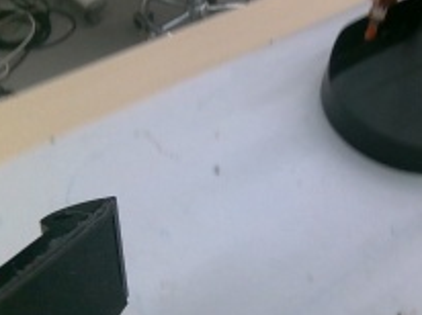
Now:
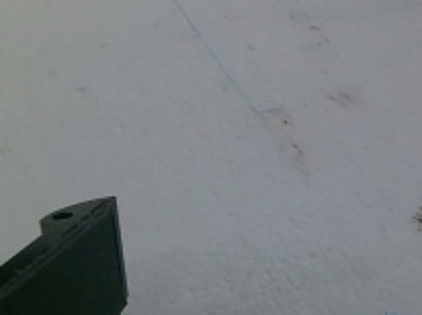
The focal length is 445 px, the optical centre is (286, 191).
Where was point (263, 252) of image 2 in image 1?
out of view
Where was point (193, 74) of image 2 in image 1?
out of view
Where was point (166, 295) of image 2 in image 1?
out of view
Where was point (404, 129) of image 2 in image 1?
out of view
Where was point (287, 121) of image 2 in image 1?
out of view
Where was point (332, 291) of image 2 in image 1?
out of view
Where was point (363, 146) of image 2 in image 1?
out of view
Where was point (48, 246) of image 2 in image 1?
on the gripper
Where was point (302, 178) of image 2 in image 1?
out of view
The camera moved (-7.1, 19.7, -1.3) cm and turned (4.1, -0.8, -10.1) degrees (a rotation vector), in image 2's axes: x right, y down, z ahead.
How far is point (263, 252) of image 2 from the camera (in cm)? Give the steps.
Same point in image 1: out of view, so can't triangulate
Depth ≈ 14.9 cm
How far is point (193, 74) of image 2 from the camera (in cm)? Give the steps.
Same point in image 1: out of view, so can't triangulate
Depth ≈ 19.7 cm
